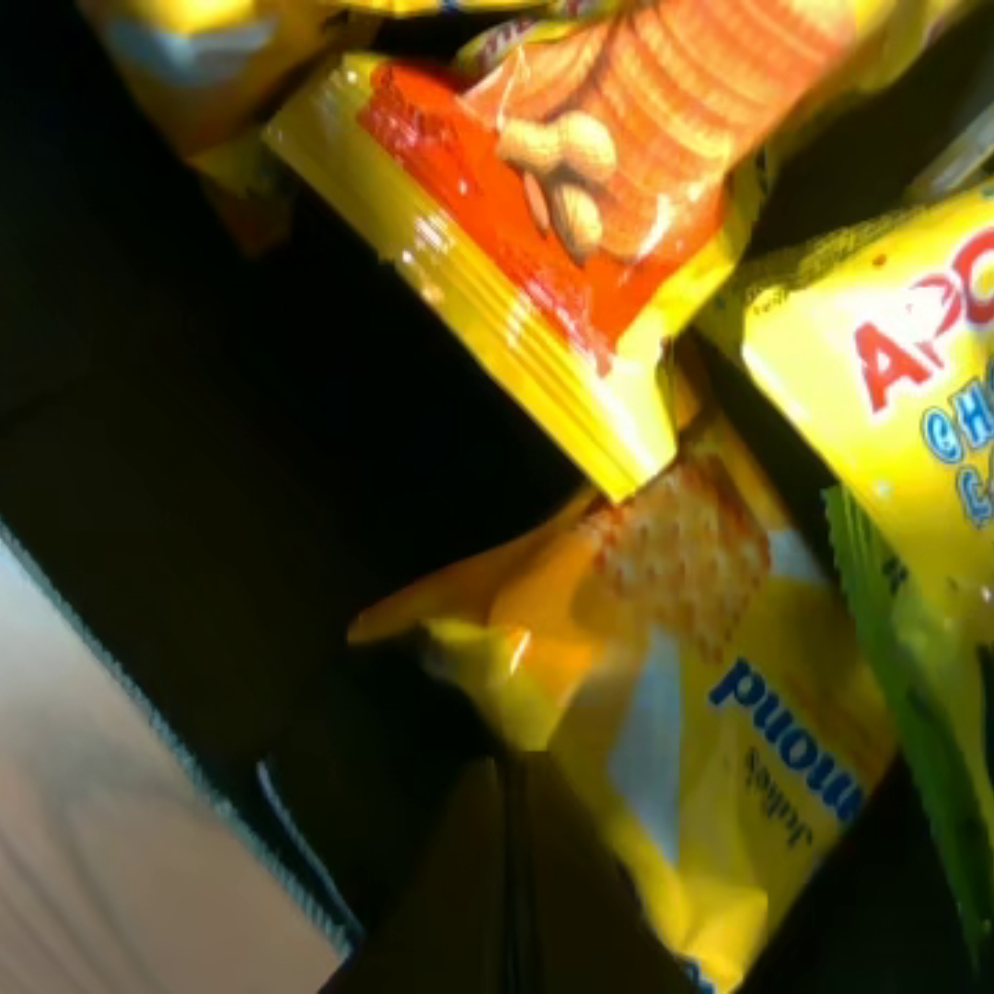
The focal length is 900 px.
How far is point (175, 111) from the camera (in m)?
0.108
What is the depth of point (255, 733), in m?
0.087
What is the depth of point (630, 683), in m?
0.105
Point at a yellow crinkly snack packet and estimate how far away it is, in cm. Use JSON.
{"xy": [641, 636], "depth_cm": 10.6}
